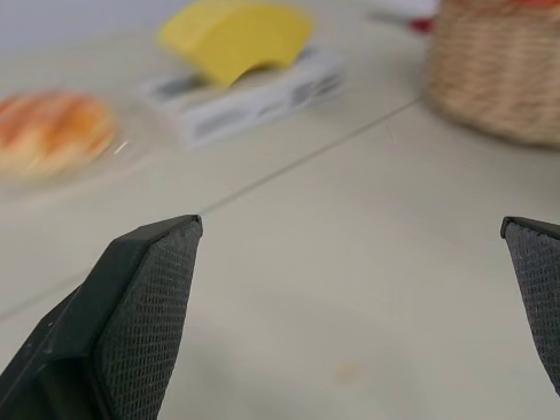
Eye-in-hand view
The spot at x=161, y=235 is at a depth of 8.4 cm.
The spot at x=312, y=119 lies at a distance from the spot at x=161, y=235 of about 36.1 cm.
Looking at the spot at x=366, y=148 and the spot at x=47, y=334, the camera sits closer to the spot at x=47, y=334.
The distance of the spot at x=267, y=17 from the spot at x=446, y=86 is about 17.2 cm.
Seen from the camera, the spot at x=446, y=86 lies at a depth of 39.6 cm.
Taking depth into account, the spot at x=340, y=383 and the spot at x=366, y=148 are 22.8 cm apart.
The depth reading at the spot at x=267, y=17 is 40.2 cm.
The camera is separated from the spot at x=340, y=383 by 19.3 cm.
